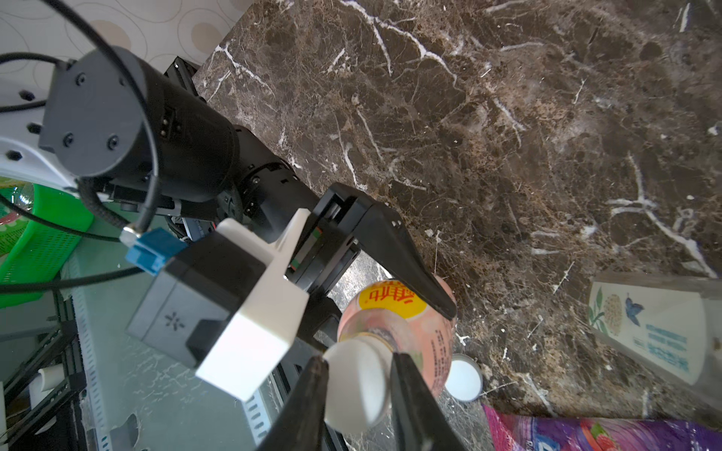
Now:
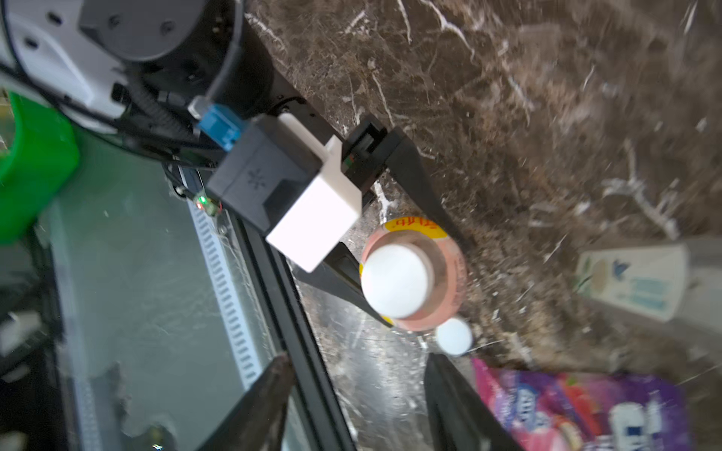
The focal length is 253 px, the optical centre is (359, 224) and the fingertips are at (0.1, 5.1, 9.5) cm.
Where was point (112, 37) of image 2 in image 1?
[67, 155]
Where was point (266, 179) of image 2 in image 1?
[184, 320]
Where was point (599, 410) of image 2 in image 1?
out of view
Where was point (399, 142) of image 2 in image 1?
[365, 211]
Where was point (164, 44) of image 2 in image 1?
[111, 159]
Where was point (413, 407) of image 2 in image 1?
out of view
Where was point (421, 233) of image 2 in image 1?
[393, 312]
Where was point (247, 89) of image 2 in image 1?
[214, 169]
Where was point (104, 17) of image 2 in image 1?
[59, 137]
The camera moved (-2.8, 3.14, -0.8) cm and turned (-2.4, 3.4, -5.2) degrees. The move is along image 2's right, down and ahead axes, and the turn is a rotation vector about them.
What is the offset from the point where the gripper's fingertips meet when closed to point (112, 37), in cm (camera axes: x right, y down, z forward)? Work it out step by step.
Match in image 1: (67, 155)
Lens distortion: small
With the camera's turn undone = (67, 155) rotated by (2.4, -3.4, 5.2) degrees = (33, 108)
Shift in x = 33 - 112 = -79 px
Pixels from centre = 33 - 359 = -326 px
Depth = (focal length · move right - pixels from centre · move ahead) / shift = (253 · (-2.8) - (-326) · (-0.8)) / (-79) = (-708.4 - 260.8) / (-79) = -969.2 / (-79) = 12.3 cm
Right of the camera ≈ -12.1 cm
Down from the camera ≈ -8.5 cm
Offset = (right, down, depth) - fingertips = (-12.1, -8.5, 12.3) - (0.1, 5.1, 9.5) = (-12.2, -13.6, 2.8) cm
Between the fingers? no
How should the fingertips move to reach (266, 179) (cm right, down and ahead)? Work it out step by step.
Match in image 1: (184, 320)
Lens distortion: small
With the camera's turn undone = (184, 320) rotated by (2.4, -3.4, 5.2) degrees = (156, 295)
Shift in y = 295 - 179 = 116 px
Pixels from centre = 295 - 224 = 71 px
Depth = (focal length · move down - pixels from centre · move ahead) / shift = (253 · 3.14 - 71 · (-0.8)) / 116 = (794.42 - (-56.8)) / 116 = 851.22 / 116 = 7.3 cm
Right of the camera = (x - centre x) · depth / focal length = (266 - 359) · 7.3 / 253 = -2.7 cm
Down from the camera = (y - centre y) · depth / focal length = (179 - 224) · 7.3 / 253 = -1.3 cm
Offset = (right, down, depth) - fingertips = (-2.7, -1.3, 7.3) - (0.1, 5.1, 9.5) = (-2.8, -6.4, -2.2) cm
Between the fingers? no
